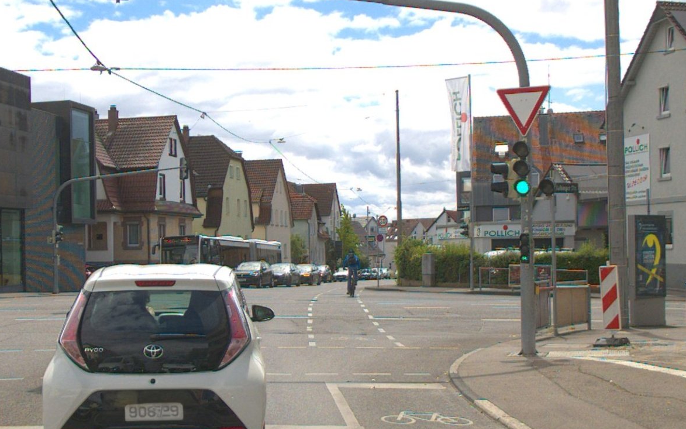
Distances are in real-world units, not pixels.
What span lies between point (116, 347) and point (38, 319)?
703 inches

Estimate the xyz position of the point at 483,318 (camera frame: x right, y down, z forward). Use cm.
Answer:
(378, 267, 2579)

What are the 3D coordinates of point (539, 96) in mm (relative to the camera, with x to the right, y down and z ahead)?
(3055, -1755, 15121)

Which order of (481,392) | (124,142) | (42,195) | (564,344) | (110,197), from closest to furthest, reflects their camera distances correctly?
(481,392) < (564,344) < (42,195) < (110,197) < (124,142)

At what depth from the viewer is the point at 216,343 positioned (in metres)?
6.38

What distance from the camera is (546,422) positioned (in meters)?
8.98

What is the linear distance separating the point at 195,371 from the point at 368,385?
564 centimetres

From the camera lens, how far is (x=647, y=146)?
47.9m

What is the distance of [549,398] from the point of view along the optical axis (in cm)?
1023

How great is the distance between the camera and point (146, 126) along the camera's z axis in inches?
2505

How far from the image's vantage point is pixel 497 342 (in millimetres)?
17666

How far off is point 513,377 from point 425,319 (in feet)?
42.2

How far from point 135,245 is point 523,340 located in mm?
45147

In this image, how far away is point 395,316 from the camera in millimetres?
25467

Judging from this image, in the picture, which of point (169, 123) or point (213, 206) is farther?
point (213, 206)

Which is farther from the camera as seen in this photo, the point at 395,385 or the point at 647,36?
the point at 647,36

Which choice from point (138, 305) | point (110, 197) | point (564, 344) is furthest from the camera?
point (110, 197)

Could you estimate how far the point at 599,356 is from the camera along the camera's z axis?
14.3 metres

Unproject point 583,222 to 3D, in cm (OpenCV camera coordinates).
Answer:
(1357, 47, 5460)

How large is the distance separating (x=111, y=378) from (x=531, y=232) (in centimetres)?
4910

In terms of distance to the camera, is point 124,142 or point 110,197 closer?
point 110,197

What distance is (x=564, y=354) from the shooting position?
1468 cm

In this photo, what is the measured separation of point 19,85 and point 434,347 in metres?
33.0
